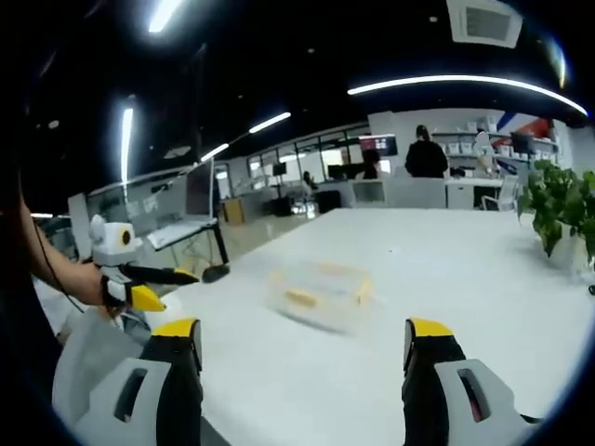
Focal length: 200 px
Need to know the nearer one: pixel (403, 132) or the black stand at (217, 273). Of pixel (403, 132) and the black stand at (217, 273), the shallower in depth is the black stand at (217, 273).
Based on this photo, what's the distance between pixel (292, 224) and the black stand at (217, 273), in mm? The vector from pixel (292, 224) to the black stand at (217, 273) has a length of 3537 mm.
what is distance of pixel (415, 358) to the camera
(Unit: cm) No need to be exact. The estimated depth of pixel (415, 358) from the camera is 6 cm.
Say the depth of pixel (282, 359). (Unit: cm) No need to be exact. In this image, the depth of pixel (282, 359) is roughly 26 cm.
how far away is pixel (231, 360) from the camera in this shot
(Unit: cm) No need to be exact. From the lens, pixel (231, 360) is about 26 cm away.
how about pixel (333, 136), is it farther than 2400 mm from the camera yes
